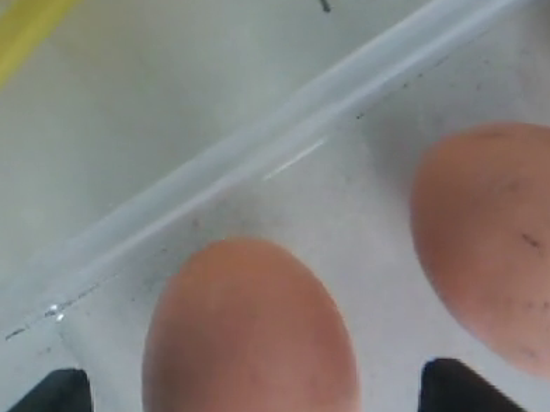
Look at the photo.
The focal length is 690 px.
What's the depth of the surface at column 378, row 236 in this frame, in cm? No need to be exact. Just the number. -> 16
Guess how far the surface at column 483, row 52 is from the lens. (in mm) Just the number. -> 161
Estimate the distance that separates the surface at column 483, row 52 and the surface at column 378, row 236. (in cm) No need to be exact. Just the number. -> 5
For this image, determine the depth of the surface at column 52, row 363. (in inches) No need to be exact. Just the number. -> 7
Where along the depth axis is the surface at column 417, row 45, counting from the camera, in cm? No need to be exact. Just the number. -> 16
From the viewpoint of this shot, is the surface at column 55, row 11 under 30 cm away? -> yes
